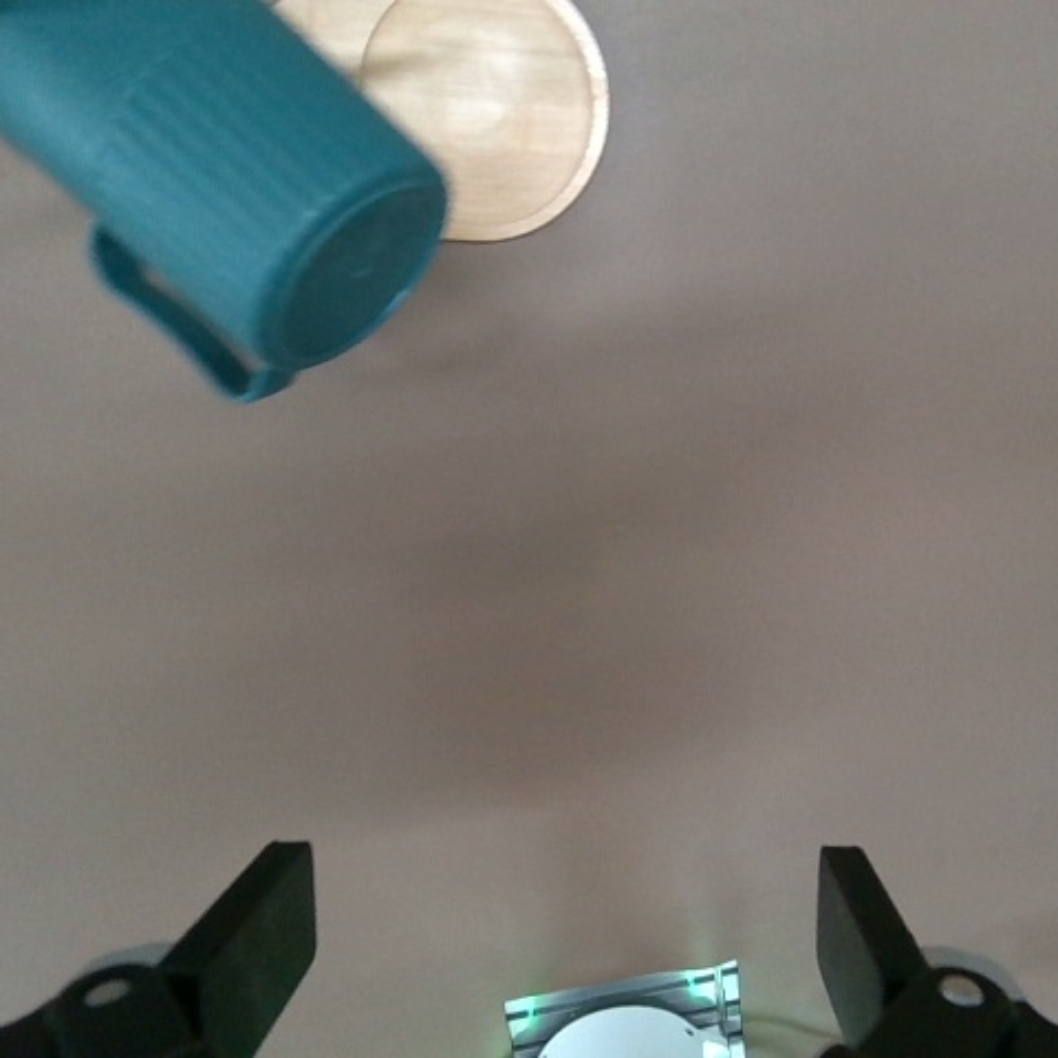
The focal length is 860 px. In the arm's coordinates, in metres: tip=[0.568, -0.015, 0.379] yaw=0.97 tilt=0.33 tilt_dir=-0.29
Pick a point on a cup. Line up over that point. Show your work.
Cup: pixel (272, 219)
Where the gripper would land: (536, 395)
Error right in the picture: about -0.062 m
Error up in the picture: about 0.114 m
Picture right, in the arm's axes = (cos(yaw), sin(yaw)) = (cos(0.97), sin(0.97)) = (0.565, 0.825)
Picture up, in the arm's axes = (-sin(yaw), cos(yaw)) = (-0.825, 0.565)
Move = error right * picture right + error up * picture up = -0.062 * (0.565, 0.825) + 0.114 * (-0.825, 0.565) = (-0.129, 0.013) m
Target = tip + move = (0.568, -0.015) + (-0.129, 0.013) = (0.439, -0.002) m
Length of the move = sqrt((-0.129)^2 + 0.013^2) = 0.130 m
Lined up to begin with (within 0.02 m)? 0.130 >= 0.02, so no
